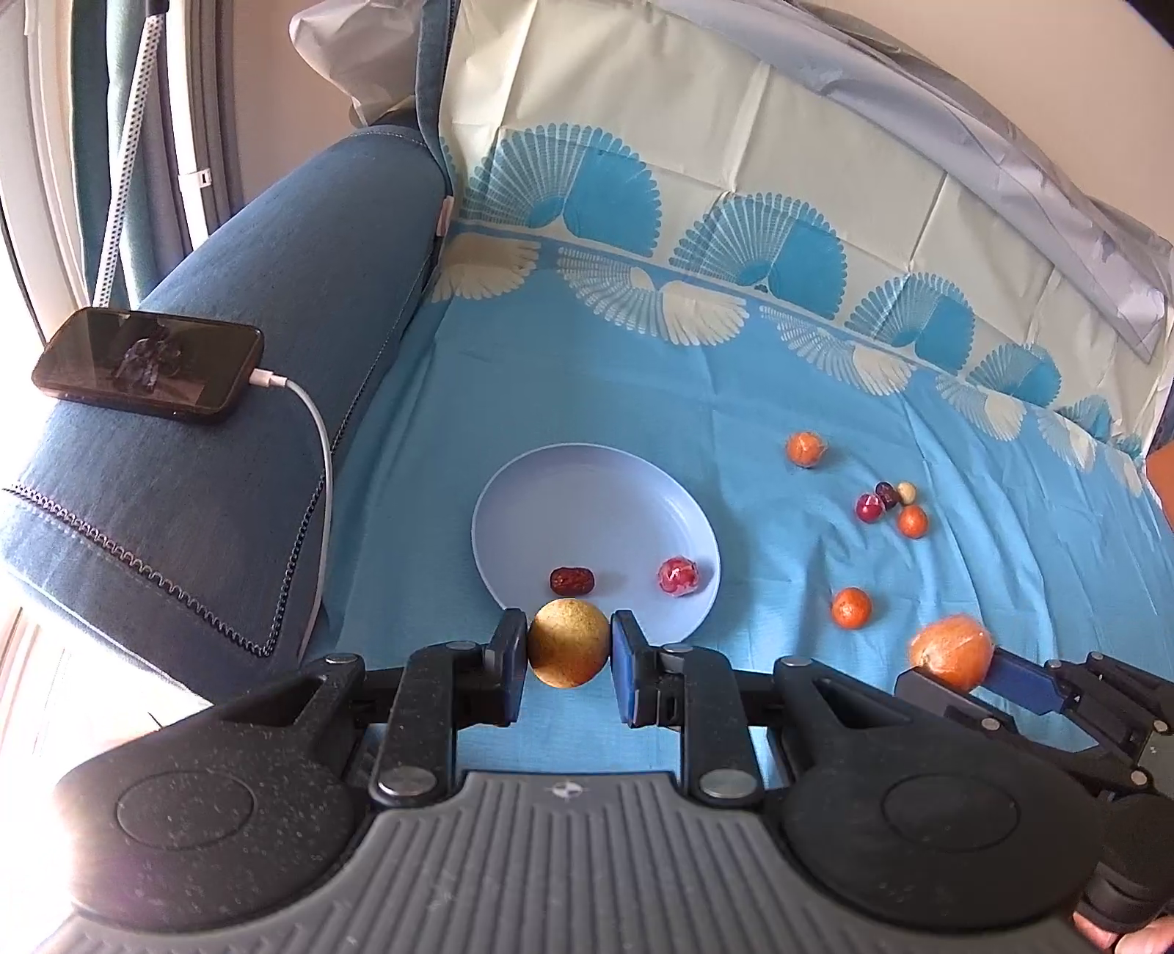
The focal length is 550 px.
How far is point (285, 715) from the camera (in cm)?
7.7
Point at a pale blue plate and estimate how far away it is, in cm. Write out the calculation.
Pixel: (596, 508)
Endpoints: (474, 511), (720, 566)
Size in the image = √((720 − 474)² + (566 − 511)²) = 252 px
True size ≈ 19.5 cm
Depth = focal length × true size ÷ size in the image = 550 × 19.5 ÷ 252 = 42.6 cm
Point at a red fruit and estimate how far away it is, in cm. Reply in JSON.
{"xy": [679, 577], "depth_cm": 39.8}
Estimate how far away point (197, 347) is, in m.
0.260
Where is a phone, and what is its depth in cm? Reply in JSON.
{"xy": [144, 362], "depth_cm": 24.1}
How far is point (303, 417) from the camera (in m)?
0.314
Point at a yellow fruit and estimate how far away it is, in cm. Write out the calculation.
Pixel: (569, 643)
Endpoints: (568, 598), (568, 687)
Size in the image = 687 − 598 = 89 px
True size ≈ 2.3 cm
Depth = focal length × true size ÷ size in the image = 550 × 2.3 ÷ 89 = 14.2 cm
